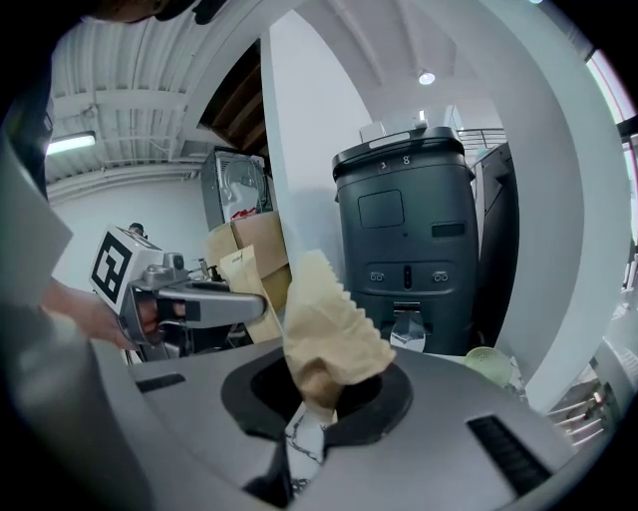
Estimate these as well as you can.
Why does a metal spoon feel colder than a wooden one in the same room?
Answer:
Metal conducts heat away from your hand faster than wood does.
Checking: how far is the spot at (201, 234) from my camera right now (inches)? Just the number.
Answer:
96.9
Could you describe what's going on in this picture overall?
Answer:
A wide, fisheye view from a gripper shows its dark jaws around a crumpled cream-coloured piece with a zigzag edge. A hand on the left holds another grey device bearing a black-and-white square marker. Behind them are a big dark machine marked 3 and 8, some cardboard-coloured boxes and white walls under a ribbed ceiling.
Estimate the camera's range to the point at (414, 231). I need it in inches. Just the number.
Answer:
17.8
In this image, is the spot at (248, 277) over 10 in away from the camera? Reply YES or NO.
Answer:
NO.
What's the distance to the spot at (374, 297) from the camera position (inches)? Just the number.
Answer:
23.0
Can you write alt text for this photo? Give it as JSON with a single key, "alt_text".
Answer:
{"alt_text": "Fisheye view from a gripper in a white-walled room, with a hand holding another device on the left and a large dark machine in the background."}
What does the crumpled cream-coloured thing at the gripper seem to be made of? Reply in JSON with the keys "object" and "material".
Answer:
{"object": "crumpled cream-coloured piece with a zigzag edge", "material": "seems to be paper or thin fabric"}
